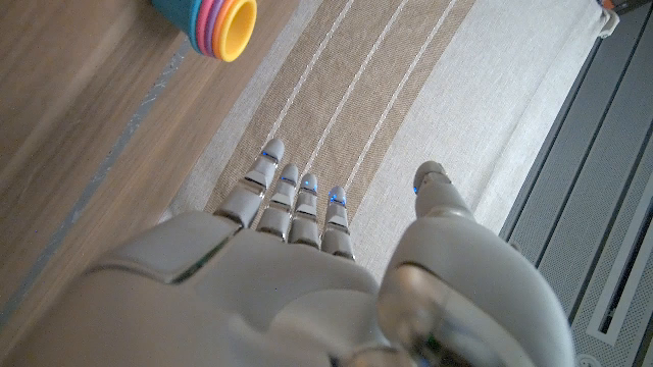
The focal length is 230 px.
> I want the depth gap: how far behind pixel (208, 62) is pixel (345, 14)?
24.3 centimetres
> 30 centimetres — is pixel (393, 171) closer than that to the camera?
nope
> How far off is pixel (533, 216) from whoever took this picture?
110.0 centimetres
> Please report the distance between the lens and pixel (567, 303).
93.6 centimetres
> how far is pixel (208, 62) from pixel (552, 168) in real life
156.7 centimetres
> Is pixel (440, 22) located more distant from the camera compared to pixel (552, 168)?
nope
